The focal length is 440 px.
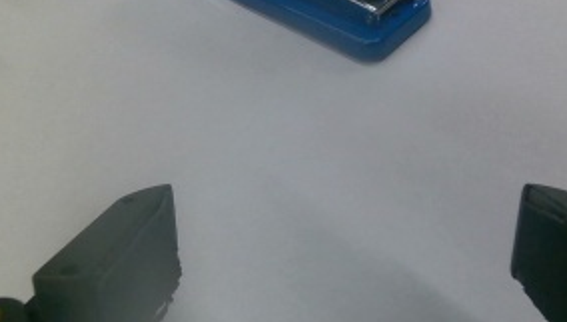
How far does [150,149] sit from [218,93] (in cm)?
3.9

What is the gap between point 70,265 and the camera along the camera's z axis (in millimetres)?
66

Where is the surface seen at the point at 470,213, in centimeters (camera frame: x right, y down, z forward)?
(6.4, 1.8, 14.6)

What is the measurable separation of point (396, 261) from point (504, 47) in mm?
113

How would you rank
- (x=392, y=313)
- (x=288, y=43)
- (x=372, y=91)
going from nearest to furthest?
(x=392, y=313) → (x=372, y=91) → (x=288, y=43)

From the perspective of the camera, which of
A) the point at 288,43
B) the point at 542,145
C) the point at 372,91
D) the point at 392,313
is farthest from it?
the point at 288,43

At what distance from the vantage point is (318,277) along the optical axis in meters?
0.14

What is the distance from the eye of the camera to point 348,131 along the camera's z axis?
174mm

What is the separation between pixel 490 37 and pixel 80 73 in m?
0.20

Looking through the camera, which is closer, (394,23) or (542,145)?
(542,145)

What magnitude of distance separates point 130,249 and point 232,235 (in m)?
0.08

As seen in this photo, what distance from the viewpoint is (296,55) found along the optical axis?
205mm

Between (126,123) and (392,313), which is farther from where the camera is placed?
(126,123)

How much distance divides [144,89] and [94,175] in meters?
0.05

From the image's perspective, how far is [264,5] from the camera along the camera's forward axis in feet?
0.72

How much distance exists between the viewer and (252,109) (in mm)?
190

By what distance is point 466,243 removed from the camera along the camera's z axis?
14.0cm

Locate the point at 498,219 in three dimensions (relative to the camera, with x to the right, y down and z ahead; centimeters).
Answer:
(7.3, 2.0, 14.3)

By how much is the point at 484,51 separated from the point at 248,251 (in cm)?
13.3

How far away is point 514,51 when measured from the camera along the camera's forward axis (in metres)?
0.19

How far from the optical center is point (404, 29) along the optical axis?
0.634 feet

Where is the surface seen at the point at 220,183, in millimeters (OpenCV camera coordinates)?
(-24, 9, 169)
